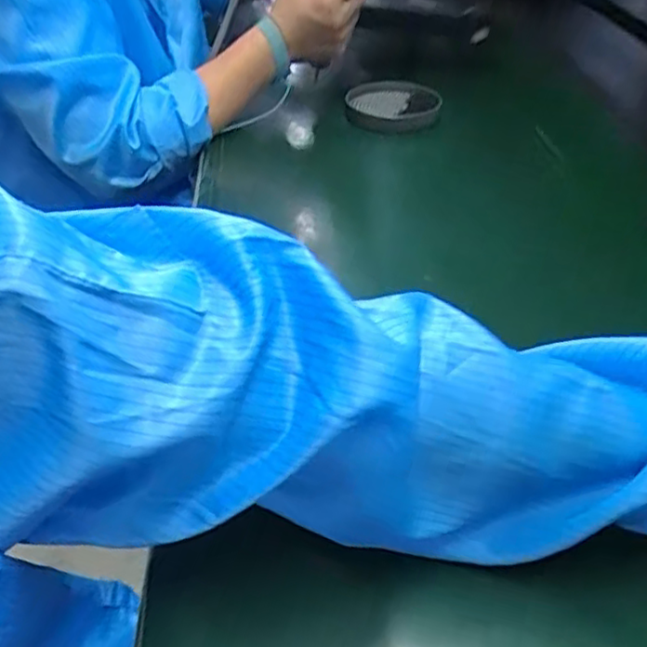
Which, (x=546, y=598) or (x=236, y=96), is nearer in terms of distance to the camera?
(x=546, y=598)

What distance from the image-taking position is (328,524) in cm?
32.6

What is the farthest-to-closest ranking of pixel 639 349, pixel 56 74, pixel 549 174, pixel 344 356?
pixel 549 174 > pixel 56 74 > pixel 639 349 > pixel 344 356

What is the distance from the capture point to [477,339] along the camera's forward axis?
0.294m

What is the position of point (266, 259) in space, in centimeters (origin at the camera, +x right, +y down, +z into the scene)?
(-2.3, -2.6, 26.7)

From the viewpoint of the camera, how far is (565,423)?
298 millimetres

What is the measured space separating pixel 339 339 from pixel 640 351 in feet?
0.539

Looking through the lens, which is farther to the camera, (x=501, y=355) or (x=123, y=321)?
(x=501, y=355)

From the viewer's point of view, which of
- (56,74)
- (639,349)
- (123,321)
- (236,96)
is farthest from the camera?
(236,96)

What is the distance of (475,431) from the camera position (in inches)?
11.29

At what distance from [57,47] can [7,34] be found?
0.155ft

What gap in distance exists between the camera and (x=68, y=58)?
0.655 meters

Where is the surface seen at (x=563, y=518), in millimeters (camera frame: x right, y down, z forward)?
(111, 90, 308)

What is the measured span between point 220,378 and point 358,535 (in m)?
0.131

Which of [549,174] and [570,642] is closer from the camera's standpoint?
[570,642]

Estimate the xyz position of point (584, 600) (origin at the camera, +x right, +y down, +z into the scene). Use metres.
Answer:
(0.125, 0.133, 0.320)

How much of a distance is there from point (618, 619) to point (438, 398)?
0.475ft

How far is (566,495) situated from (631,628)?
0.073 meters

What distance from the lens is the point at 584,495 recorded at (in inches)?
11.93

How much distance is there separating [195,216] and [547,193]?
2.144 feet

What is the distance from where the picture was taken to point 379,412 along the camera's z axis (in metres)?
0.254

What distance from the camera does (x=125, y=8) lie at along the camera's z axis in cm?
70.9

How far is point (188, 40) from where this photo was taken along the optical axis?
903 millimetres
